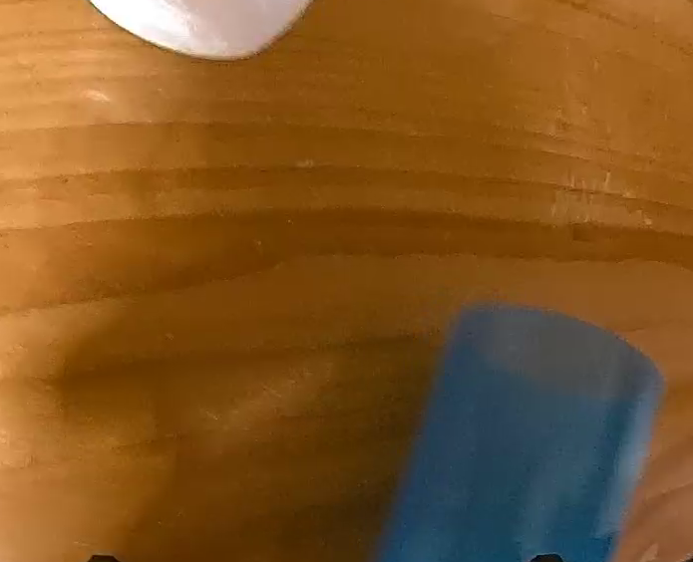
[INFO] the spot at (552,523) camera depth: 0.122 meters.
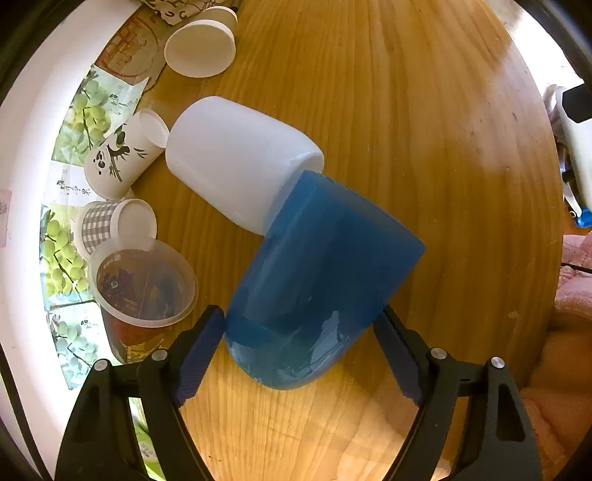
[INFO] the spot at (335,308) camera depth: 0.085 meters.
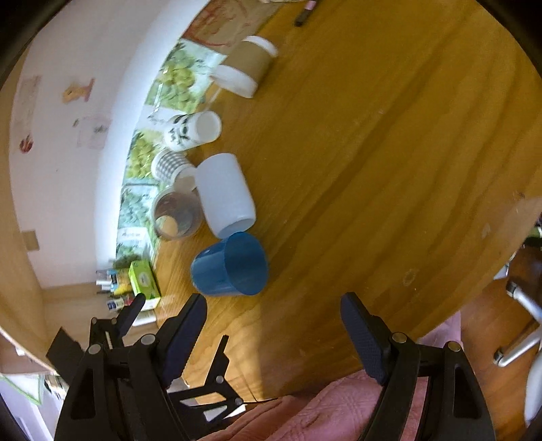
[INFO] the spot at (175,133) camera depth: 0.278 meters.
